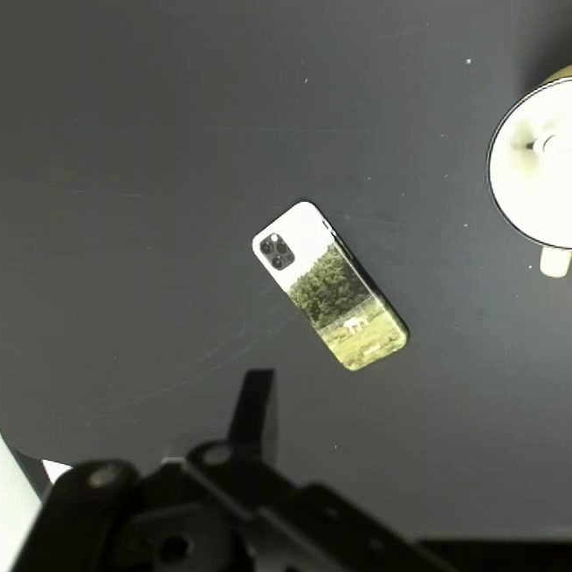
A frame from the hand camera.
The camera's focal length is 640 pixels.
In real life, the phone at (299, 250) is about 15 centimetres long.
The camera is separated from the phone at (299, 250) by 55 centimetres.
